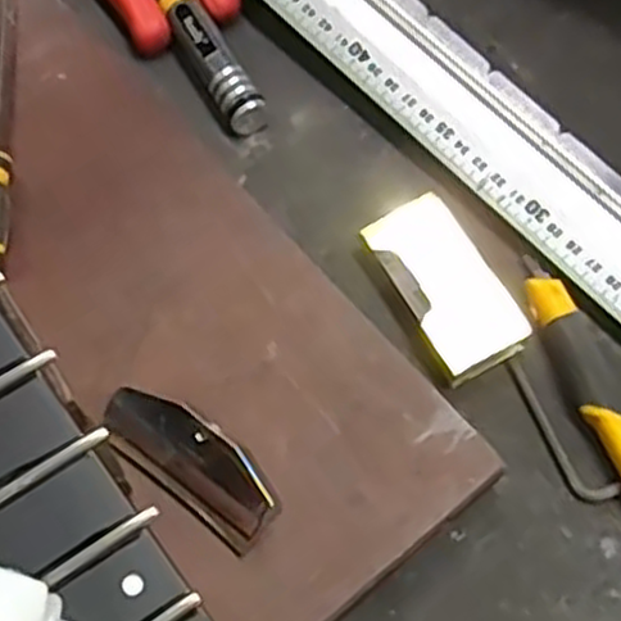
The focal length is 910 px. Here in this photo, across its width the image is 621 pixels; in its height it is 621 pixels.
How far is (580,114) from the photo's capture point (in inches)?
15.50

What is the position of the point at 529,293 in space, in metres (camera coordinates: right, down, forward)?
(0.083, -0.006, 0.345)

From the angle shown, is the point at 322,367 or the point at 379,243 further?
the point at 379,243

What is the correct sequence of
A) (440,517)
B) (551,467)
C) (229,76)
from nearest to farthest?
(440,517), (551,467), (229,76)

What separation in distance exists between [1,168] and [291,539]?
0.560ft

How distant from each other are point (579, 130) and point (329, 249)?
124 mm

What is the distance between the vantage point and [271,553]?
284 millimetres

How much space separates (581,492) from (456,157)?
0.139 metres

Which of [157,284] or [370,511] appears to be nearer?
[370,511]

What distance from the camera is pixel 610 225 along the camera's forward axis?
1.141 feet

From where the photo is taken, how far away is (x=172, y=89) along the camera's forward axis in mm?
394

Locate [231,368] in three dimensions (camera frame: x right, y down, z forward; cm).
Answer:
(-2.7, 2.0, 31.4)

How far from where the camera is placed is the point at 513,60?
0.409 metres

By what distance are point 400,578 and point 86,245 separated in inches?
6.39

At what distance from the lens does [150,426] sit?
0.286 metres

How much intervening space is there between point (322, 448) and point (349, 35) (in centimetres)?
18.0

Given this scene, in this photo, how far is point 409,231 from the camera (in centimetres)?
34.9

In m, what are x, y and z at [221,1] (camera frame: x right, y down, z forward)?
(-0.039, -0.134, 0.402)

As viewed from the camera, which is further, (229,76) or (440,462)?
(229,76)

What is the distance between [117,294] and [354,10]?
0.525ft

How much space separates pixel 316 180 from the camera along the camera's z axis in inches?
14.69

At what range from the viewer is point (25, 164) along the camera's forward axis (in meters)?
0.346

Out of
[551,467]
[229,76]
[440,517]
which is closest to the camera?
[440,517]
